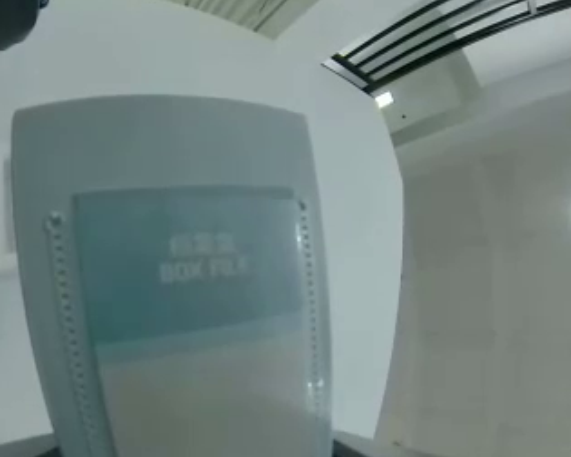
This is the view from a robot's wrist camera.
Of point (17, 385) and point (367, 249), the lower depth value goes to point (17, 385).
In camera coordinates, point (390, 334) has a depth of 195 centimeters.
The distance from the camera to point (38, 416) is 41 centimeters.
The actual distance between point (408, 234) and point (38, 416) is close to 424 centimeters.
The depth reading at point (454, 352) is 342 centimeters.
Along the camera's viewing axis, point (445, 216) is 355 centimeters out.
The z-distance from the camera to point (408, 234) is 392 centimeters.
